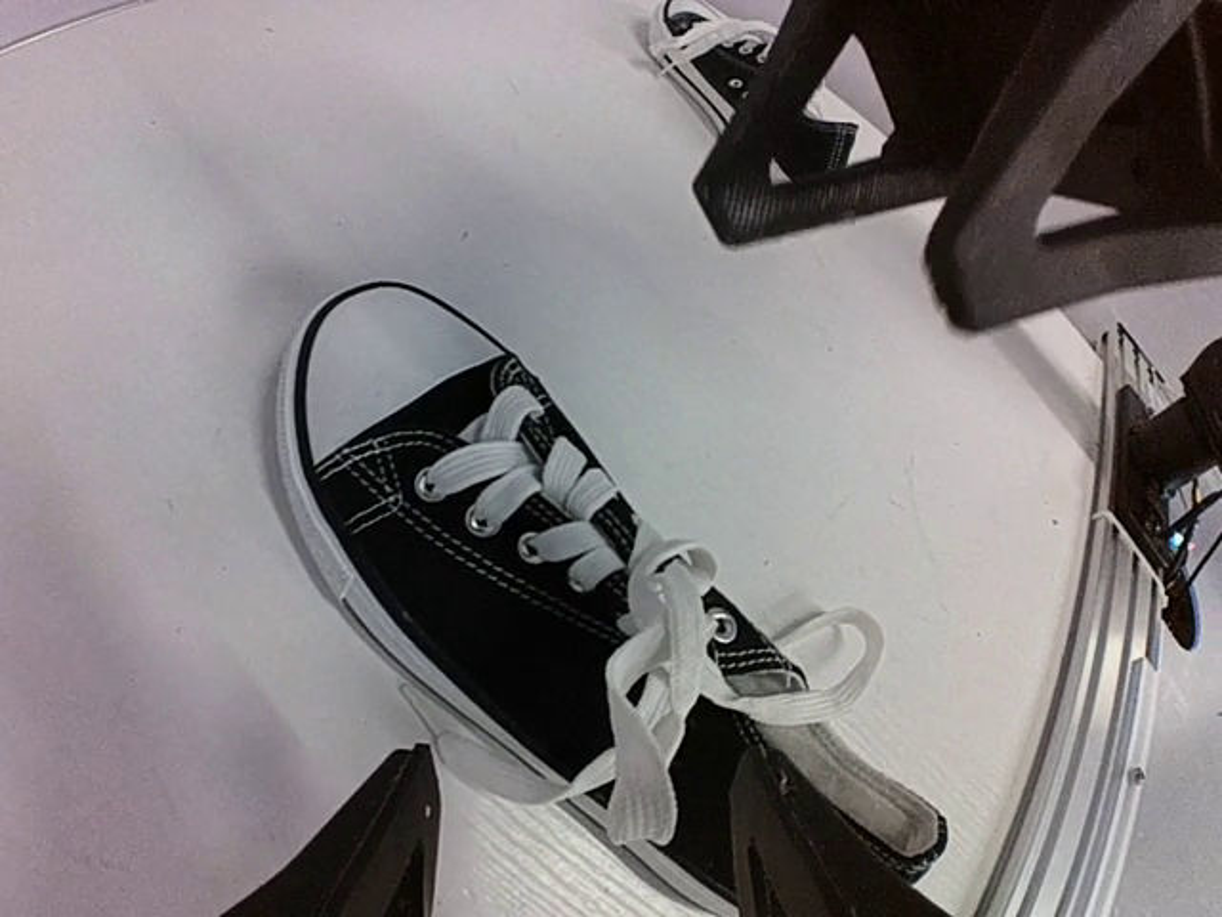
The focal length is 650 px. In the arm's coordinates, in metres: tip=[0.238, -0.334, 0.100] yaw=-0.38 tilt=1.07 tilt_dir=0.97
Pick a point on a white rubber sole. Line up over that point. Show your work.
White rubber sole: pixel (451, 711)
Going straight down, the gripper lands at: (475, 795)
Offset right in the image ≈ -0.010 m
Offset up in the image ≈ 0.024 m
Image right, in the arm's axes = (cos(yaw), sin(yaw)) = (cos(-0.38), sin(-0.38)) = (0.929, -0.371)
Image up, in the arm's axes = (-sin(yaw), cos(yaw)) = (0.371, 0.929)
Move = offset right * image right + offset up * image up = -0.010 * (0.929, -0.371) + 0.024 * (0.371, 0.929) = (0.000, 0.026) m
Goal = tip + move = (0.238, -0.334) + (0.000, 0.026) = (0.238, -0.308) m
Length of the move = sqrt(0.000^2 + 0.026^2) = 0.026 m
Lined up to begin with (within 0.02 m)? 0.026 >= 0.02, so no
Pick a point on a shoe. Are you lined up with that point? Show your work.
Shoe: pixel (396, 425)
Going straight down, the gripper lands at: (475, 795)
Offset right in the image ≈ -0.039 m
Offset up in the image ≈ 0.094 m
Image right, in the arm's axes = (cos(yaw), sin(yaw)) = (cos(-0.38), sin(-0.38)) = (0.929, -0.371)
Image up, in the arm's axes = (-sin(yaw), cos(yaw)) = (0.371, 0.929)
Move = offset right * image right + offset up * image up = -0.039 * (0.929, -0.371) + 0.094 * (0.371, 0.929) = (-0.001, 0.102) m
Goal = tip + move = (0.238, -0.334) + (-0.001, 0.102) = (0.237, -0.232) m
Length of the move = sqrt((-0.001)^2 + 0.102^2) = 0.102 m
Lined up (within 0.02 m)? 0.102 >= 0.02, so no
